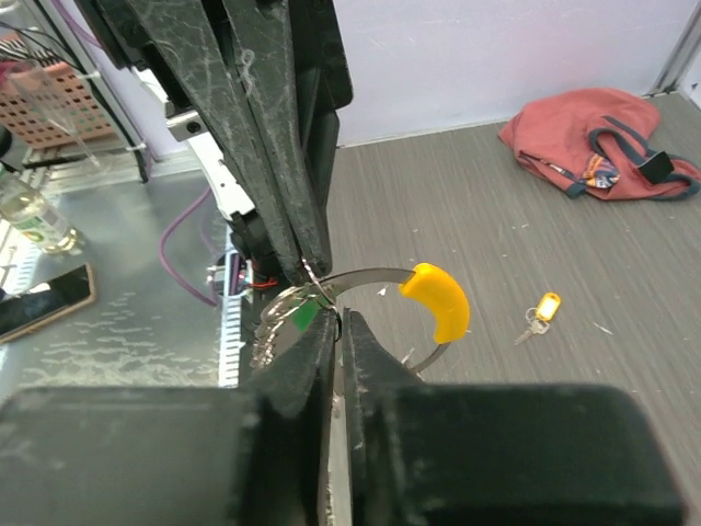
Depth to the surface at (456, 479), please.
3.0 centimetres.
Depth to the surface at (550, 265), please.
61.0 centimetres.
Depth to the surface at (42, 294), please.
67.8 centimetres.
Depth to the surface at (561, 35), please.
72.5 centimetres.
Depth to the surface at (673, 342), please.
53.0 centimetres.
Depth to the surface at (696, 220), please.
62.2 centimetres.
